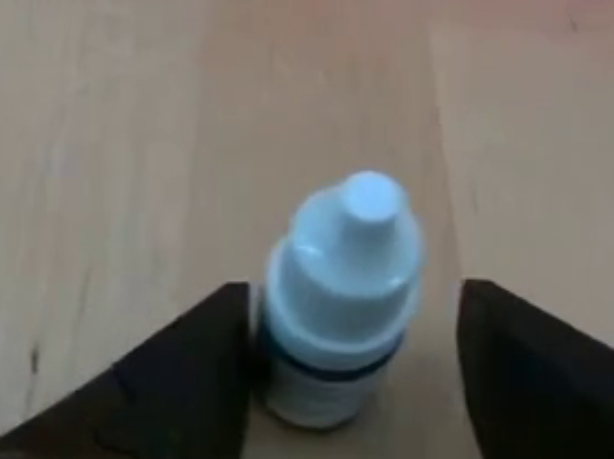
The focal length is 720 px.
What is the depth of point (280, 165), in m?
0.131
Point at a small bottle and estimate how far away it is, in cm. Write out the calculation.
Pixel: (340, 304)
Edges: (265, 291), (414, 308)
Size in the image = sqrt((414 - 265)^2 + (308 - 291)^2) = 150 px
Real size: about 1.7 cm
Distance = focal length * real size / size in the image = 720 * 1.7 / 150 = 8.2 cm
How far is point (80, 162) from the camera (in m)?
0.127
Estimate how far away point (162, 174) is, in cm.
12.8
